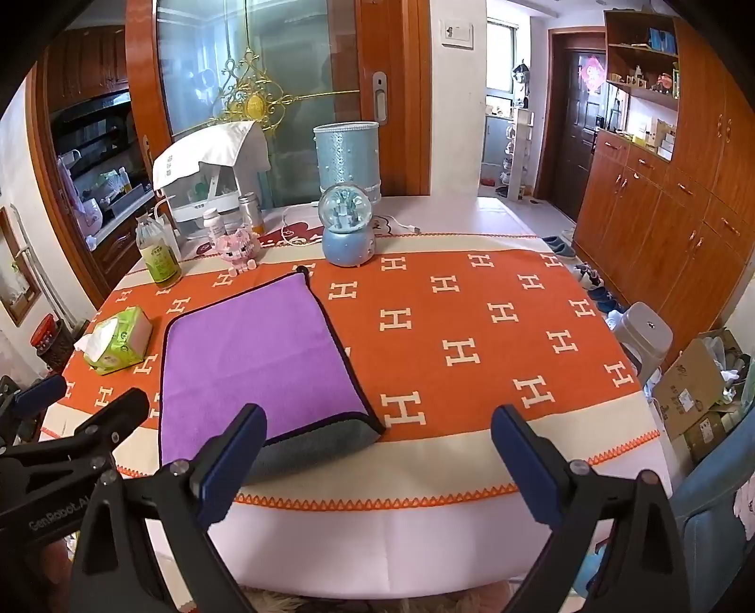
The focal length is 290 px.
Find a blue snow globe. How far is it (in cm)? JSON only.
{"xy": [344, 209], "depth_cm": 47.9}
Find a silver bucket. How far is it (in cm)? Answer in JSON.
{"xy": [347, 147], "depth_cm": 48.2}
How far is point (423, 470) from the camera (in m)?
0.277
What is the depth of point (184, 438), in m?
0.292
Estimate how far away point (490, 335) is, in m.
0.404
